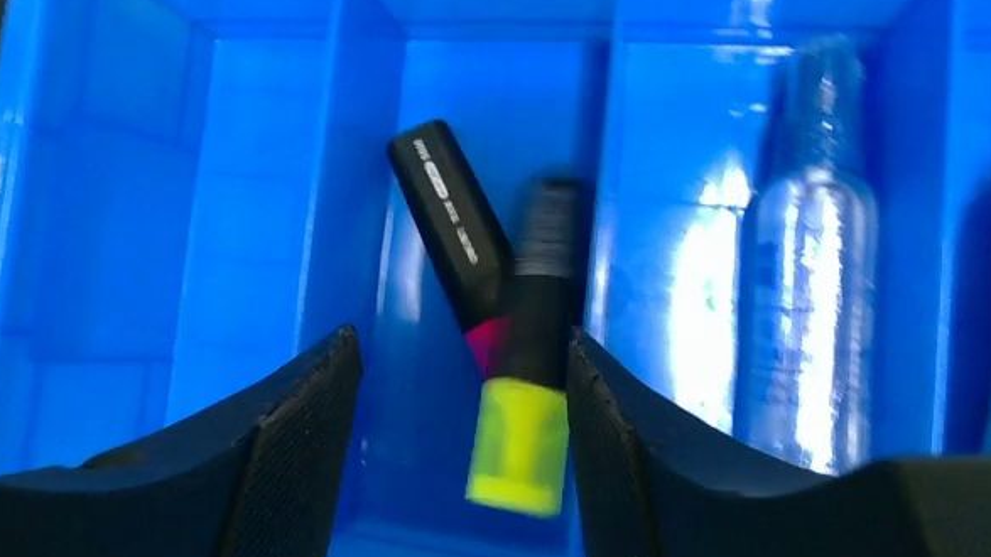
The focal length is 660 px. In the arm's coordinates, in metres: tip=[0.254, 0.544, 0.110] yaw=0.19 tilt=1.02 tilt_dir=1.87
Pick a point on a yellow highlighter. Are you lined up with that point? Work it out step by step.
Yellow highlighter: at (519, 448)
Where the gripper would land if it went straight down: (501, 345)
Error right in the picture ≈ 0.006 m
Error up in the picture ≈ -0.030 m
Picture right, in the arm's axes = (cos(yaw), sin(yaw)) = (cos(0.19), sin(0.19)) = (0.982, 0.189)
Picture up, in the arm's axes = (-sin(yaw), cos(yaw)) = (-0.189, 0.982)
Move = error right × picture right + error up × picture up = 0.006 × (0.982, 0.189) + (-0.030) × (-0.189, 0.982) = (0.012, -0.028) m
Goal = tip + move = (0.254, 0.544) + (0.012, -0.028) = (0.266, 0.516) m
Length of the move = √(0.012² + (-0.028)²) = 0.030 m
Lined up (within 0.02 m)? 0.030 ≥ 0.02, so no
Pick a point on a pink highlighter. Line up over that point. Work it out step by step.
Pink highlighter: at (463, 237)
Where the gripper would land if it went straight down: (501, 345)
Error right in the picture ≈ -0.015 m
Error up in the picture ≈ 0.035 m
Picture right, in the arm's axes = (cos(yaw), sin(yaw)) = (cos(0.19), sin(0.19)) = (0.982, 0.189)
Picture up, in the arm's axes = (-sin(yaw), cos(yaw)) = (-0.189, 0.982)
Move = error right × picture right + error up × picture up = -0.015 × (0.982, 0.189) + 0.035 × (-0.189, 0.982) = (-0.021, 0.032) m
Goal = tip + move = (0.254, 0.544) + (-0.021, 0.032) = (0.233, 0.576) m
Length of the move = √((-0.021)² + 0.032²) = 0.038 m
Lined up to begin with (within 0.02 m)? 0.038 ≥ 0.02, so no
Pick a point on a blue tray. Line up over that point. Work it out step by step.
Blue tray: at (220, 48)
Where the gripper would land if it went straight down: (501, 345)
Error right in the picture ≈ -0.120 m
Error up in the picture ≈ 0.119 m
Picture right, in the arm's axes = (cos(yaw), sin(yaw)) = (cos(0.19), sin(0.19)) = (0.982, 0.189)
Picture up, in the arm's axes = (-sin(yaw), cos(yaw)) = (-0.189, 0.982)
Move = error right × picture right + error up × picture up = -0.120 × (0.982, 0.189) + 0.119 × (-0.189, 0.982) = (-0.140, 0.094) m
Goal = tip + move = (0.254, 0.544) + (-0.140, 0.094) = (0.114, 0.638) m
Length of the move = √((-0.140)² + 0.094²) = 0.169 m
Lined up to begin with (within 0.02 m)? 0.169 ≥ 0.02, so no
